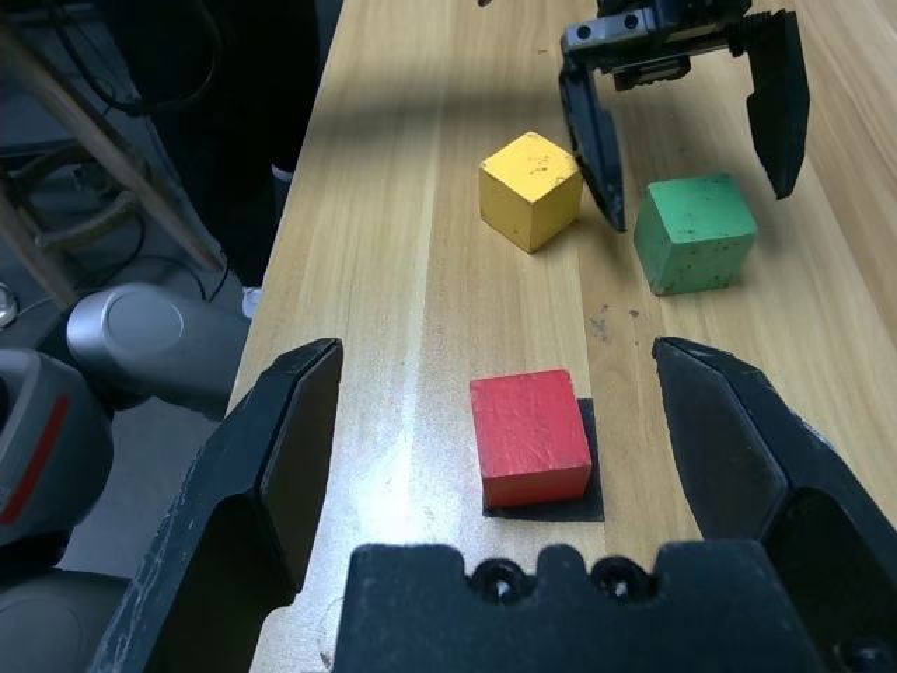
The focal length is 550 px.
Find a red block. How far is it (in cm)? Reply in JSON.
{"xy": [530, 435], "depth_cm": 19.5}
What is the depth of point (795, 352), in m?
0.244
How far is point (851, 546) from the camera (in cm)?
7.0
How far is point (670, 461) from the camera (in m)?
0.223
